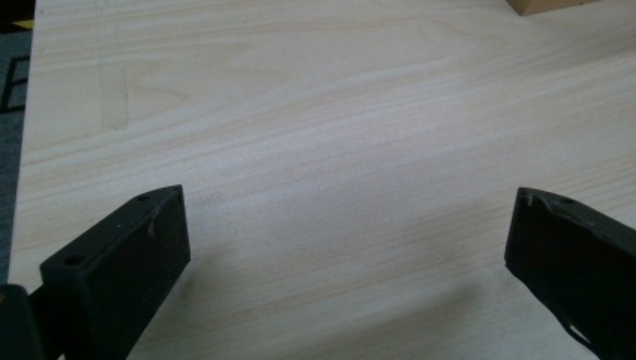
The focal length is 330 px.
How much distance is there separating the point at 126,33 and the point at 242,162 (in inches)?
3.42

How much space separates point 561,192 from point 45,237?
17.5cm

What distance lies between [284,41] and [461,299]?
124 mm

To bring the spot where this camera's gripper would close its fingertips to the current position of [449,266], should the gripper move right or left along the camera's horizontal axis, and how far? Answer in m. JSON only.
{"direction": "right", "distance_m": 0.032}

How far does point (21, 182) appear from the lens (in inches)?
4.30

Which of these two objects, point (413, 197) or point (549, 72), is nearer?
point (413, 197)

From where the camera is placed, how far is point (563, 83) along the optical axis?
0.465 feet

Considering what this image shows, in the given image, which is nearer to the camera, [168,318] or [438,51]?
[168,318]

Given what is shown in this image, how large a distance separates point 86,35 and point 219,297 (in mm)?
131

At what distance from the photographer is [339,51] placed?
0.144m

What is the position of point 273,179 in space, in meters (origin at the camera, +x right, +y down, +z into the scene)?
(-0.015, 0.000, 0.114)

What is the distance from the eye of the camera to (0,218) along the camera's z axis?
73.9 centimetres

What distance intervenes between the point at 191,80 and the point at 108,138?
38 mm

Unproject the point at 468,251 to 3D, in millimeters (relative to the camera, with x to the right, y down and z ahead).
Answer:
(49, 23, 105)

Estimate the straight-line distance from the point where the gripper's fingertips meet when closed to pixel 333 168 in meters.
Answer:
0.013

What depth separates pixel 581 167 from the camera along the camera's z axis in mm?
122

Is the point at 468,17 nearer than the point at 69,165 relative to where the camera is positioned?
No

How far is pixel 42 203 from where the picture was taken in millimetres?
106

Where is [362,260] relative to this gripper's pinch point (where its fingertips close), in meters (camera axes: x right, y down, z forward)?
(0.004, 0.018, -0.011)

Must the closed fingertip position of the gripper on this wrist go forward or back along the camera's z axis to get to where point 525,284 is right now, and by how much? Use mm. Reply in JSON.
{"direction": "back", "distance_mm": 33}

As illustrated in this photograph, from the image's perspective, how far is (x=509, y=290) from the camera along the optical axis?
0.329 feet

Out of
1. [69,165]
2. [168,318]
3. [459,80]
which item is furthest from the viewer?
[459,80]

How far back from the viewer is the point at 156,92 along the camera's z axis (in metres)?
0.129

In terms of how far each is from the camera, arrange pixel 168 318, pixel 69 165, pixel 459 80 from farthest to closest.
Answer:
pixel 459 80
pixel 69 165
pixel 168 318

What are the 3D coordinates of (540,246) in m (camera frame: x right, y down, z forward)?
(0.052, 0.016, 0.075)

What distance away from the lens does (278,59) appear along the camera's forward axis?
14.0cm

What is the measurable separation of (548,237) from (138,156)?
4.93 inches
